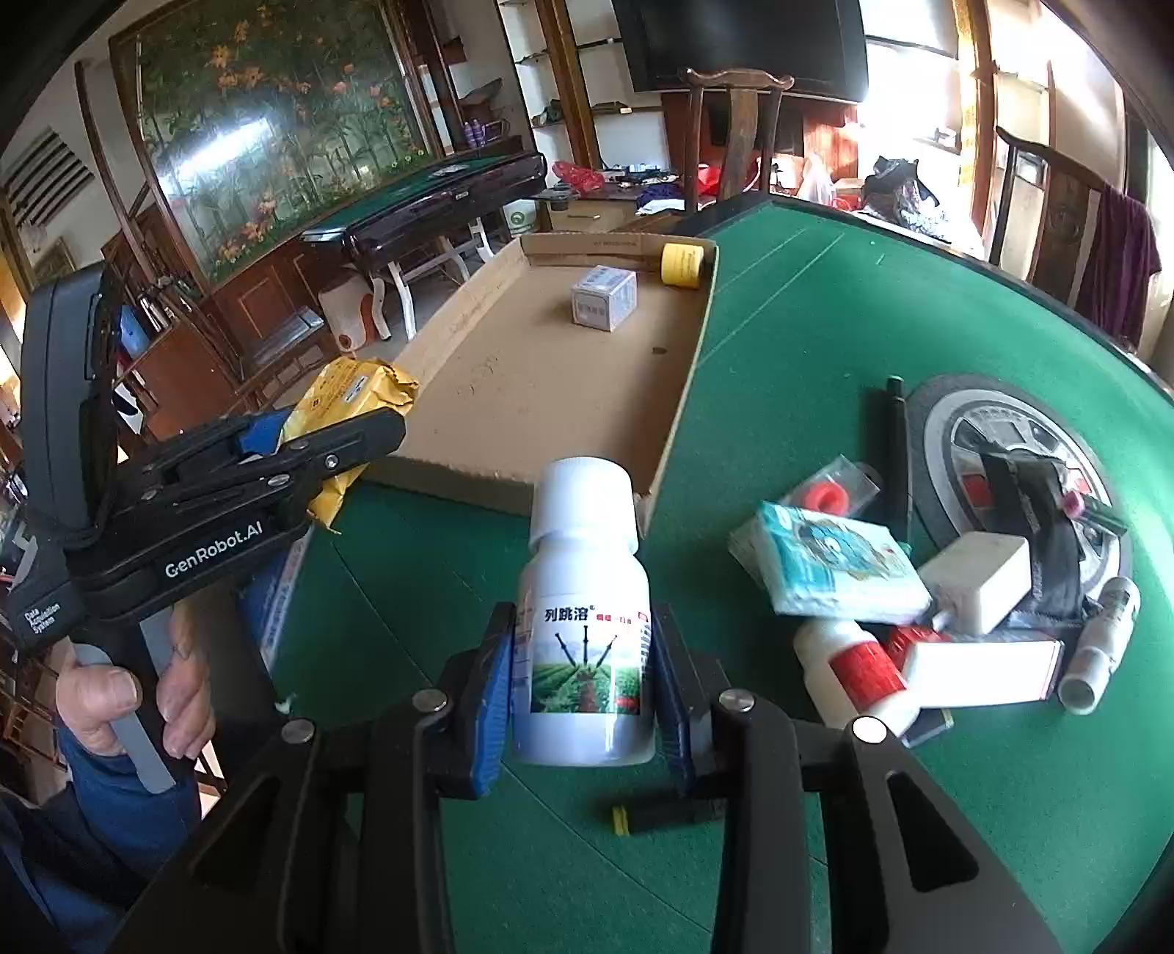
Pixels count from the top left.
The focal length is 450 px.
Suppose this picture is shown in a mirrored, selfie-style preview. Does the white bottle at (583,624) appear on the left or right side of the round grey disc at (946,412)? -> right
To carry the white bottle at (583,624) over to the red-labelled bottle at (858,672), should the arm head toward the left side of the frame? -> no
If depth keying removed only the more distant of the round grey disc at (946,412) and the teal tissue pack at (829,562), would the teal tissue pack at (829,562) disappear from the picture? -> no
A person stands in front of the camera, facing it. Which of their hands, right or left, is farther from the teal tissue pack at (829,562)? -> right
